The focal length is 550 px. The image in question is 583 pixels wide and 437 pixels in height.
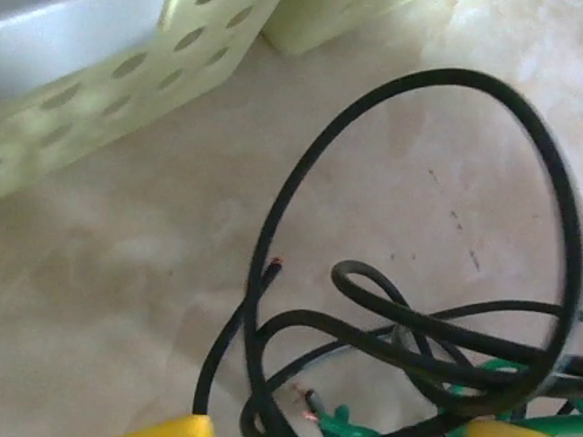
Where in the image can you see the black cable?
[551, 187]

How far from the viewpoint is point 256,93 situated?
6.59 inches

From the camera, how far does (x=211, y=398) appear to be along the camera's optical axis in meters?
0.130

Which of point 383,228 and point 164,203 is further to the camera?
point 383,228

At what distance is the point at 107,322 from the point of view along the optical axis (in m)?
0.128

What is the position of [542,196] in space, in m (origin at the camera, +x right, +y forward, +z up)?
(0.097, 0.206, 0.009)

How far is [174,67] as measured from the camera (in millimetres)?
123

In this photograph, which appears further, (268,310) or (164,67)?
(268,310)

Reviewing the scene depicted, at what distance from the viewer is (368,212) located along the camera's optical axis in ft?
0.554

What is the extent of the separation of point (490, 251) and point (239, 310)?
0.095 metres

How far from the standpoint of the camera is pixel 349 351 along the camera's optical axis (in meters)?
0.149

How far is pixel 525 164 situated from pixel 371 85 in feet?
0.232

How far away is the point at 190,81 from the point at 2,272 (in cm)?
6.2

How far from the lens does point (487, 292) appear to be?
0.177m

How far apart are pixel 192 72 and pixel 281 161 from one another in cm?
4.0

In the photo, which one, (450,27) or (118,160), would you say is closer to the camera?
(118,160)

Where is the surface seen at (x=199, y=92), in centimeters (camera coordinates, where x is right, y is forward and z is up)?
(-2.4, 15.0, 3.4)

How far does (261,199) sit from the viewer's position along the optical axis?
0.510ft
